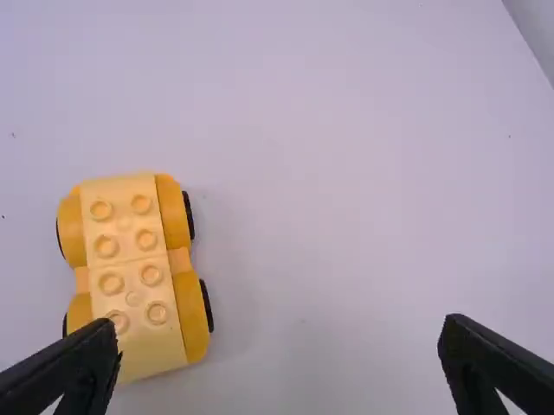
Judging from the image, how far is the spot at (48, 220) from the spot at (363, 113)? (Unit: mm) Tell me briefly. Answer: approx 213 mm
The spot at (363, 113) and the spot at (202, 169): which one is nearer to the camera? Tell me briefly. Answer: The nearer one is the spot at (202, 169).
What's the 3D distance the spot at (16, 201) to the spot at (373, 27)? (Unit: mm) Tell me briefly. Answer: It's about 288 mm.
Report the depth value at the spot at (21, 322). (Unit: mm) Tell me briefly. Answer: That's 157 mm.
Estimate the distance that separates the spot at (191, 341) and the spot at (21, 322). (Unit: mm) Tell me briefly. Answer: It comes to 84 mm.
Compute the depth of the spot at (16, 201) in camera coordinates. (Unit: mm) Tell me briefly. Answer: That's 174 mm.
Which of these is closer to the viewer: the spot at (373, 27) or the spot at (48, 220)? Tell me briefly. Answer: The spot at (48, 220).
